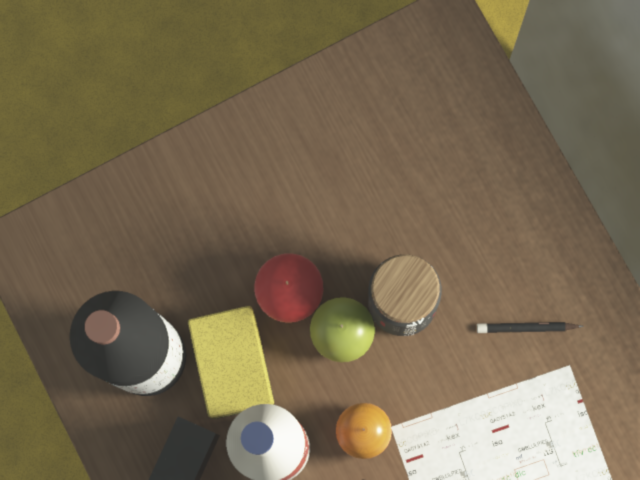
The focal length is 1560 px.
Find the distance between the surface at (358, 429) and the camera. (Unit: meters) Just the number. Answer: 1.67
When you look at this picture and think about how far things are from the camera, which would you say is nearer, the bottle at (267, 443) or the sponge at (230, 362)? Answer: bottle
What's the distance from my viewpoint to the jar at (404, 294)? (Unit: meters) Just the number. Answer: 1.62
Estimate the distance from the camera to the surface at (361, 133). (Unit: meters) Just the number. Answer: 1.78
